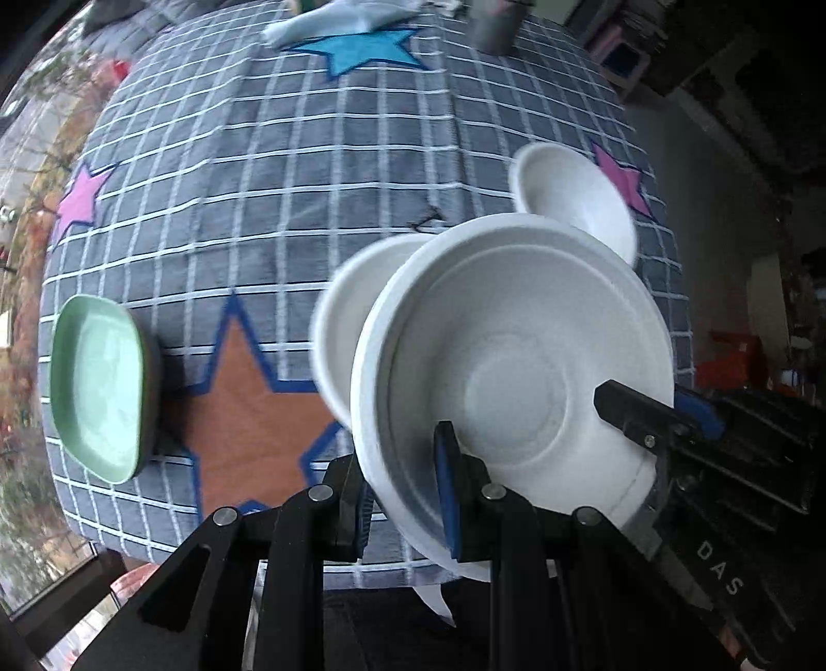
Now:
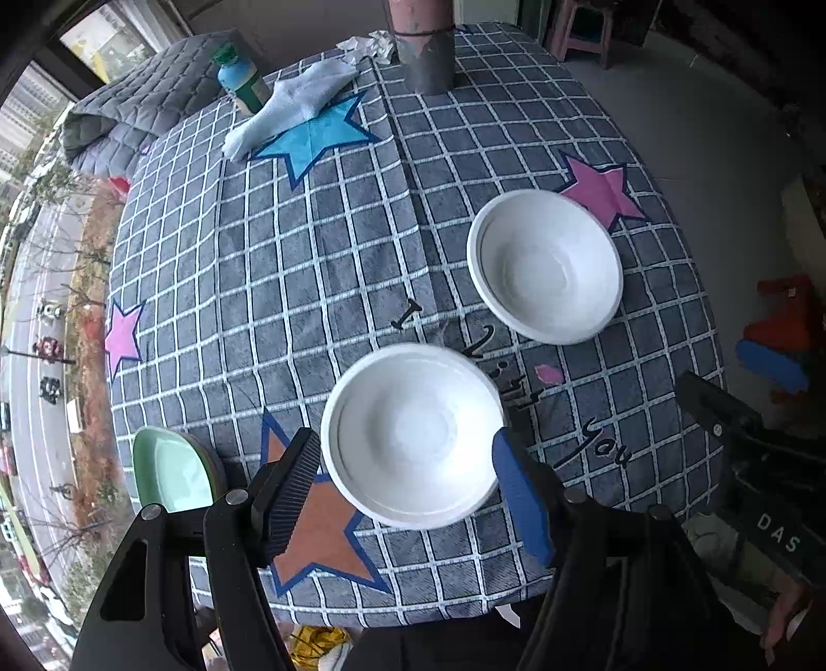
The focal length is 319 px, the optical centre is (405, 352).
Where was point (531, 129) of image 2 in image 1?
[567, 112]
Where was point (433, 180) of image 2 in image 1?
[474, 116]
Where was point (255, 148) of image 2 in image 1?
[295, 42]
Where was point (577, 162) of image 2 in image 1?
[602, 152]
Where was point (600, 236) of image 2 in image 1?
[621, 209]
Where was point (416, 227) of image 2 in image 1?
[452, 147]
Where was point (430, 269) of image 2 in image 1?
[461, 185]
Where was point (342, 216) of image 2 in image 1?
[374, 116]
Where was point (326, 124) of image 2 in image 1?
[376, 41]
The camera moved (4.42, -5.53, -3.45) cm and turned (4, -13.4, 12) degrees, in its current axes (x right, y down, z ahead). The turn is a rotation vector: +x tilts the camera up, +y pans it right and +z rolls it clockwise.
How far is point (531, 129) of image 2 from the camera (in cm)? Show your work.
Match in image 1: (567, 112)
Lens distortion: too large to triangulate
Depth ~ 25.4 cm
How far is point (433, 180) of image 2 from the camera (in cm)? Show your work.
Match in image 1: (474, 116)
Lens distortion: too large to triangulate
Depth ~ 25.7 cm
